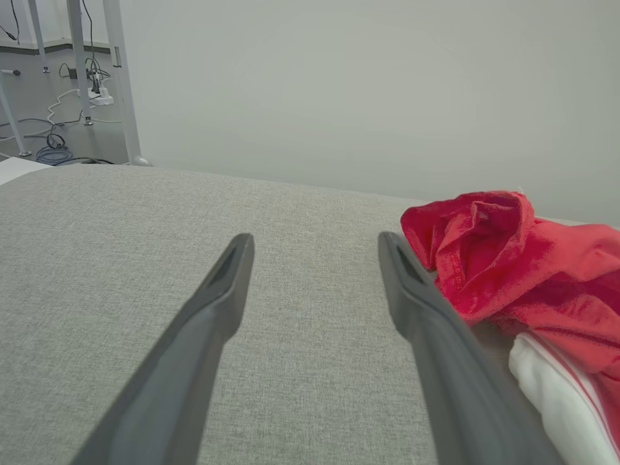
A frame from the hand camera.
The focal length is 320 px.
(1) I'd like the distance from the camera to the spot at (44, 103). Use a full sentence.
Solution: The spot at (44, 103) has a depth from the camera of 147.9 cm.
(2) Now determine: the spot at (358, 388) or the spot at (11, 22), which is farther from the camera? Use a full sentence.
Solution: Between the spot at (11, 22) and the spot at (358, 388), the one that lies farther from the camera is the spot at (11, 22).
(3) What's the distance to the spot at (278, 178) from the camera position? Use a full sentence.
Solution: The camera sees the spot at (278, 178) at a depth of 66.4 cm.
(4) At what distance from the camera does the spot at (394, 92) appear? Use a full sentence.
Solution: In this image, the depth of the spot at (394, 92) is roughly 55.4 cm.
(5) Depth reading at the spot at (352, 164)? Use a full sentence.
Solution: From the viewpoint of this photo, the spot at (352, 164) is 64.1 cm away.
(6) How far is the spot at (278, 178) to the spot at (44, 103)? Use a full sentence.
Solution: The straight-line distance between the spot at (278, 178) and the spot at (44, 103) is 159.1 cm.
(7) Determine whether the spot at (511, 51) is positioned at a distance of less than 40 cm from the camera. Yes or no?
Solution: No
